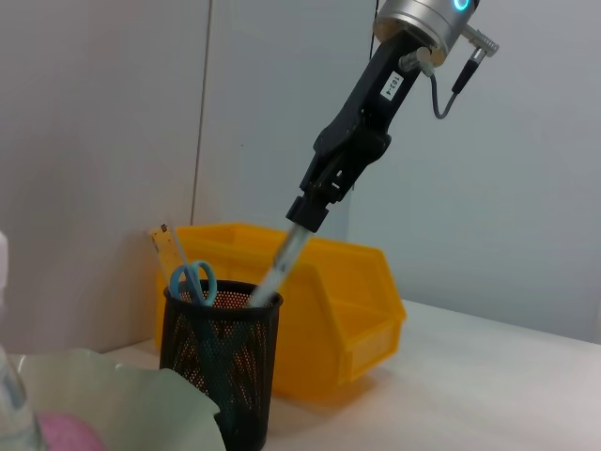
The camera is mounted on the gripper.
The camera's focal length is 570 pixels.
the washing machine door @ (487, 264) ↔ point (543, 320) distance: not found
the slanted pen range from camera: 41 centimeters
